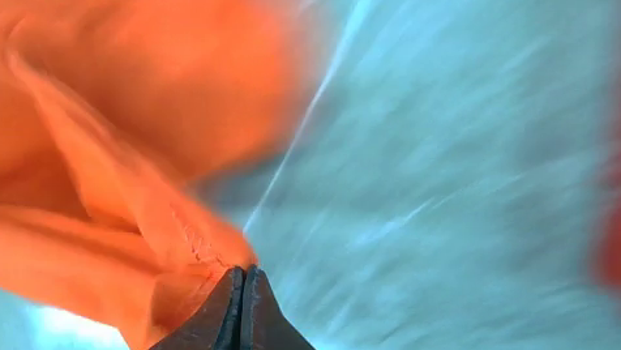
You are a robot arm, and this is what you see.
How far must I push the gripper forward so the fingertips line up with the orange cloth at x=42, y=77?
16.2 centimeters from the fingertips.
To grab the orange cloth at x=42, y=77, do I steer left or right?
That's left.
